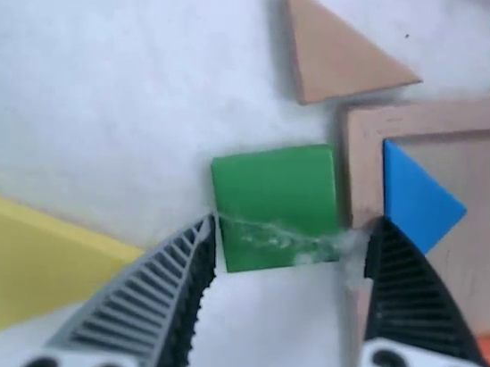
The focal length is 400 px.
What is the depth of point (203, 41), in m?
0.11
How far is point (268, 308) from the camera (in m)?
0.14
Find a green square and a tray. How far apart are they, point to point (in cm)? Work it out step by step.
Green square: pixel (275, 192), depth: about 11.6 cm
Tray: pixel (361, 134), depth: about 11.7 cm
Difference in the image plane: about 3.0 cm
Depth difference = 11.7 - 11.6 = 0.1 cm
Total distance = sqrt(difference in the image plane^2 + depth difference^2) = sqrt(3.0^2 + 0.1^2) = 3.0 cm
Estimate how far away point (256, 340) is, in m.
0.14
